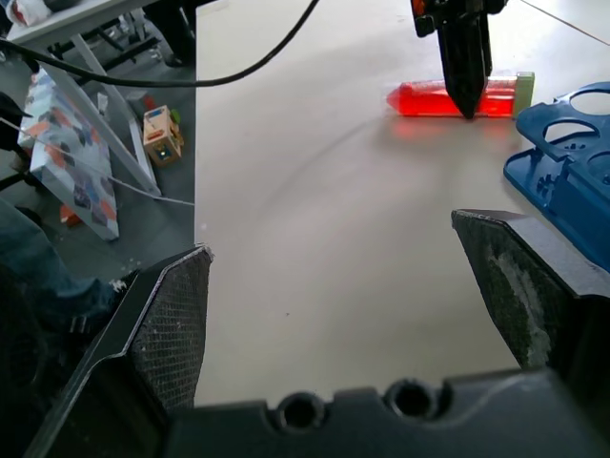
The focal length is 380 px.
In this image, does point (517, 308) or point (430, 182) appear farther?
point (430, 182)

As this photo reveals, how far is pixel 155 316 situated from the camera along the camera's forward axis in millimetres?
68

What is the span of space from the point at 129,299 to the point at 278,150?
27.9 centimetres

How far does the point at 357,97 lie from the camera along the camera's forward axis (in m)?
0.361

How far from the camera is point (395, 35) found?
41.6 centimetres

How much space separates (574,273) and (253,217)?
0.781 ft

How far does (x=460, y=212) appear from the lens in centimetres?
10.4

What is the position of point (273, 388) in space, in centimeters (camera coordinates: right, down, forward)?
(-1.4, 8.5, 19.9)

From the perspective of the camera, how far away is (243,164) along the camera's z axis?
33.1 centimetres

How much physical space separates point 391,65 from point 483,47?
0.481 ft

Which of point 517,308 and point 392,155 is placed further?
point 392,155

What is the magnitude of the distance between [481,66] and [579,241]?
128mm

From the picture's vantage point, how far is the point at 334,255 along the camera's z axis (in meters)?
0.248

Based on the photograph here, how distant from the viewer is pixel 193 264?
8.8 cm

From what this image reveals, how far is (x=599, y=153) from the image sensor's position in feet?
0.590

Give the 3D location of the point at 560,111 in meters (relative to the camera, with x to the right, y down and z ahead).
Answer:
(0.142, -0.064, 0.202)

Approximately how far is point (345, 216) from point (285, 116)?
14.7 centimetres

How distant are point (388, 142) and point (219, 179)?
147 millimetres

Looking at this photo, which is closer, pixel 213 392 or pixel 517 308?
pixel 517 308

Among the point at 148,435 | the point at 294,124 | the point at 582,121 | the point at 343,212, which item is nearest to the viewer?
the point at 148,435

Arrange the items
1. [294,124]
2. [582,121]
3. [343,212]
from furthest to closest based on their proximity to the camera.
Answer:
1. [294,124]
2. [343,212]
3. [582,121]

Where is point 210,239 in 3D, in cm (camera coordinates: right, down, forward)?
(-6.7, 0.8, 28.0)

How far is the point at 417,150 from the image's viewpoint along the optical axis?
300mm
